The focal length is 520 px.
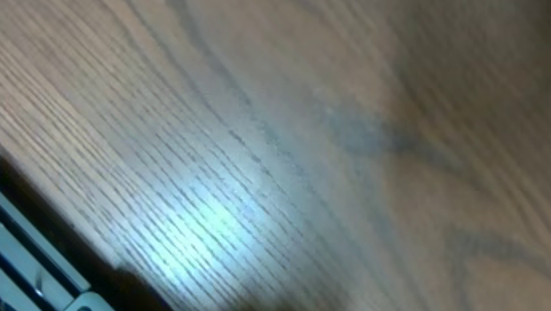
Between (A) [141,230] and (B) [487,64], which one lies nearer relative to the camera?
(B) [487,64]

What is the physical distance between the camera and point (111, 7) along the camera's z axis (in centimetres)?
32.6

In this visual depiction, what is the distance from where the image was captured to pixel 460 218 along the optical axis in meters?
0.302

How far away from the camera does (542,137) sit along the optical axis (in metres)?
0.294

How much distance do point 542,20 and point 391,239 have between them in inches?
6.13

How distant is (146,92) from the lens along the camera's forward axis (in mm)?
325

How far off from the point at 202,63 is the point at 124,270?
13.7 cm

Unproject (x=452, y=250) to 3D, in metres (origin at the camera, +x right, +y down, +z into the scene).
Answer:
(0.107, 0.057, 0.304)

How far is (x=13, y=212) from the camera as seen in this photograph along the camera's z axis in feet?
1.058

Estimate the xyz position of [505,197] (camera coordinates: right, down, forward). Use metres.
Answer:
(0.137, 0.025, 0.298)

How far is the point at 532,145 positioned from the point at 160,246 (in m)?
0.233

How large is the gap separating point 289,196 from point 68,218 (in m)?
0.140

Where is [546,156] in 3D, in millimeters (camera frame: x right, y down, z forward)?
(160, 0, 294)

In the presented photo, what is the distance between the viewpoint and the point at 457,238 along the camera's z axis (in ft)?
0.994

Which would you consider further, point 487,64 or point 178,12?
point 178,12

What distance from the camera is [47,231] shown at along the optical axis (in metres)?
0.327

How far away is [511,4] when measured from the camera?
0.293m

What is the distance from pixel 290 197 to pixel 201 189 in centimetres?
5.5

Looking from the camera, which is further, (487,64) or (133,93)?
(133,93)

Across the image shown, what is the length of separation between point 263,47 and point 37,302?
0.203 meters

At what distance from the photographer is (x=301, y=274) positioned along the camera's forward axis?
31.7 cm
